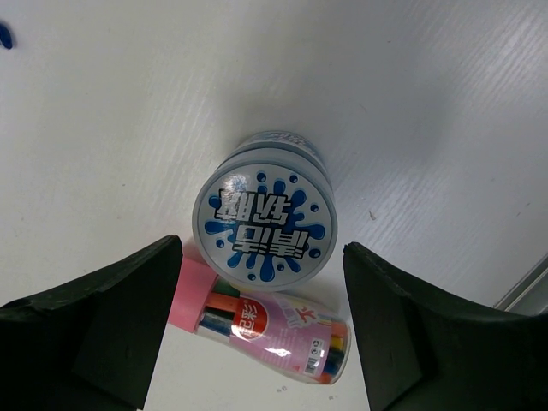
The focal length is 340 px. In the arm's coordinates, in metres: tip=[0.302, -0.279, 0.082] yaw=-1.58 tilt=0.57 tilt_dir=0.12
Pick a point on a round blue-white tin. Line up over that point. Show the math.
Round blue-white tin: pixel (265, 217)
Going straight down, the gripper lands at: (260, 246)
Error right in the picture ≈ 0.003 m
Error up in the picture ≈ 0.014 m
Picture right, in the arm's axes = (cos(yaw), sin(yaw)) = (cos(-1.58), sin(-1.58)) = (-0.009, -1.000)
Picture up, in the arm's axes = (-sin(yaw), cos(yaw)) = (1.000, -0.009)
Move = error right × picture right + error up × picture up = 0.003 × (-0.009, -1.000) + 0.014 × (1.000, -0.009) = (0.014, -0.003) m
New position = tip + move = (0.302, -0.279) + (0.014, -0.003) = (0.316, -0.282) m
Length of the move = √(0.014² + (-0.003)²) = 0.014 m
Already lined up (within 0.02 m)? 0.014 < 0.02, so yes
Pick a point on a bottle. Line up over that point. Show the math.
Bottle: pixel (292, 334)
Going straight down, the gripper lands at: (260, 246)
Error right in the picture ≈ 0.015 m
Error up in the picture ≈ -0.072 m
Picture right, in the arm's axes = (cos(yaw), sin(yaw)) = (cos(-1.58), sin(-1.58)) = (-0.009, -1.000)
Picture up, in the arm's axes = (-sin(yaw), cos(yaw)) = (1.000, -0.009)
Move = error right × picture right + error up × picture up = 0.015 × (-0.009, -1.000) + (-0.072) × (1.000, -0.009) = (-0.072, -0.014) m
New position = tip + move = (0.302, -0.279) + (-0.072, -0.014) = (0.230, -0.293) m
Length of the move = √((-0.072)² + (-0.014)²) = 0.073 m
Already lined up (within 0.02 m)? 0.073 ≥ 0.02, so no
